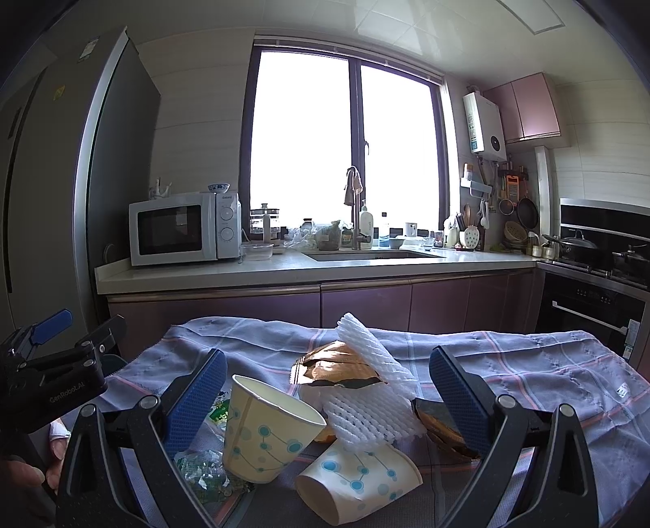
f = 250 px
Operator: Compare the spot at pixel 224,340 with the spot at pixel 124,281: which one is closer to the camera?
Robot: spot at pixel 224,340
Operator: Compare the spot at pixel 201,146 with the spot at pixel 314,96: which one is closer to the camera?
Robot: spot at pixel 201,146
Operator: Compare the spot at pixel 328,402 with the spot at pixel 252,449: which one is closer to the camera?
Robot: spot at pixel 252,449
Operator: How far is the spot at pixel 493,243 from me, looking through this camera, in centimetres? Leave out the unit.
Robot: 167.4
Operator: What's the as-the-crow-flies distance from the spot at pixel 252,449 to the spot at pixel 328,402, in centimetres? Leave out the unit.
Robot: 8.3
